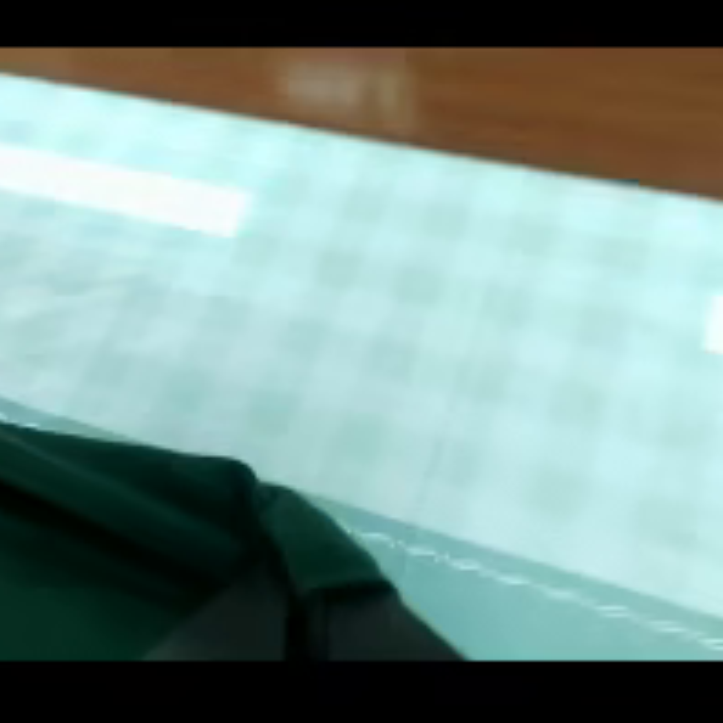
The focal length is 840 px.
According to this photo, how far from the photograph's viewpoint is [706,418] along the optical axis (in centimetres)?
66.4

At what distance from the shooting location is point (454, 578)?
2.000ft

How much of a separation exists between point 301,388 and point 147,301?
0.173 meters

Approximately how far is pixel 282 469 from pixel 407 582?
0.439 feet

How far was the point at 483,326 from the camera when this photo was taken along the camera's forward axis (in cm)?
72.0

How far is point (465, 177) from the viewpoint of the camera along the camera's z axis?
2.639 feet

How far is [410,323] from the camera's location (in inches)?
28.63

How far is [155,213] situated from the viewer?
0.808 m

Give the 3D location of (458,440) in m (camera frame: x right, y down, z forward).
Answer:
(0.076, 0.063, 0.670)

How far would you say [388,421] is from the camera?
68.2 centimetres

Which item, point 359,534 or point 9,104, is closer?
point 359,534

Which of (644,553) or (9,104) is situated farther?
(9,104)

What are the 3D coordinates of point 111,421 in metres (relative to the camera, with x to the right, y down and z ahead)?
(-0.212, 0.051, 0.695)

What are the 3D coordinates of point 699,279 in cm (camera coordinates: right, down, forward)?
(28.0, -6.8, 72.7)

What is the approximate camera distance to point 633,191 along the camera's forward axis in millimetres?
776

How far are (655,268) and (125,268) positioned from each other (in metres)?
0.471

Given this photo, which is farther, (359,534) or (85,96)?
(85,96)

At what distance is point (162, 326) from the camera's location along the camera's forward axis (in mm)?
741

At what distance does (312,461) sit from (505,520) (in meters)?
0.156

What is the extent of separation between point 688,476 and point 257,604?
1.831ft

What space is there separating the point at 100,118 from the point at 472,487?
0.553m
